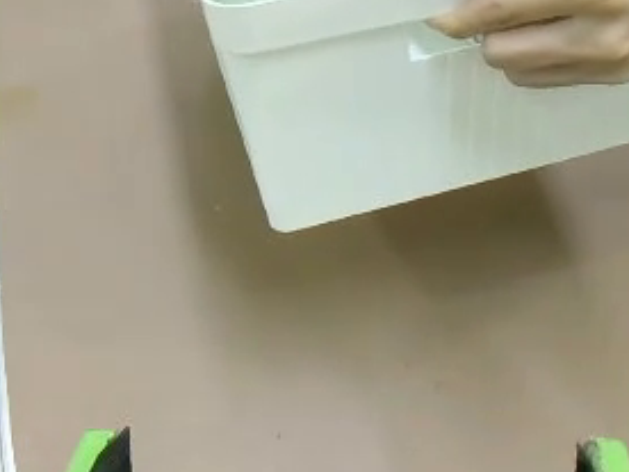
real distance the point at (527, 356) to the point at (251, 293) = 0.206 meters
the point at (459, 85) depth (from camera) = 0.434 meters
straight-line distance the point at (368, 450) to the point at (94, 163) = 0.305 meters
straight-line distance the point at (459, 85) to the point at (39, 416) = 0.353 meters
